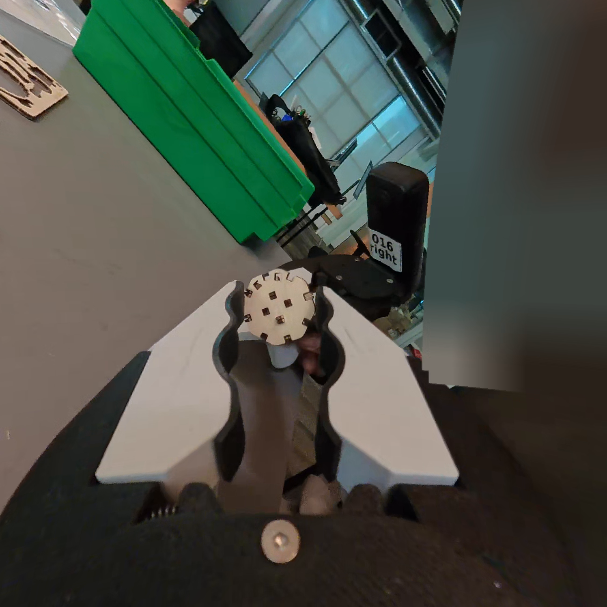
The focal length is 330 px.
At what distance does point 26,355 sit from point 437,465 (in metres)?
0.145

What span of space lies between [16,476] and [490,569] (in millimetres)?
127

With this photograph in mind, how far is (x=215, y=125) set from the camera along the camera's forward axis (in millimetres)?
350

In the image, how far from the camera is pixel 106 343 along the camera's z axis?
0.153 meters

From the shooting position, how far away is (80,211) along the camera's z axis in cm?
19.8

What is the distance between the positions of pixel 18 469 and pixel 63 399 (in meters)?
0.029

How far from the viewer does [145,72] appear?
343mm

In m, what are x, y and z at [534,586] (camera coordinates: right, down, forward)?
(0.034, 0.042, 0.049)

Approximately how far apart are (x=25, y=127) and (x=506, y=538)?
0.303m

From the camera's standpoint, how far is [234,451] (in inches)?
2.86

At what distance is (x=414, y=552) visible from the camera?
1.90 inches

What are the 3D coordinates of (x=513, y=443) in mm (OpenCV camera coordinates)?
(131, 90, 211)

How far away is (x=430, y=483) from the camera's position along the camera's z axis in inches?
2.45

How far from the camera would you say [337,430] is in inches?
2.80

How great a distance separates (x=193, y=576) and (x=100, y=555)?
0.015m

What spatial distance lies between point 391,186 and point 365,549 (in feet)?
0.747

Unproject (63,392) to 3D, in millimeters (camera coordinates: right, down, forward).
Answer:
(-95, 35, 122)

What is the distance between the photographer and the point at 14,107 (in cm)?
20.8
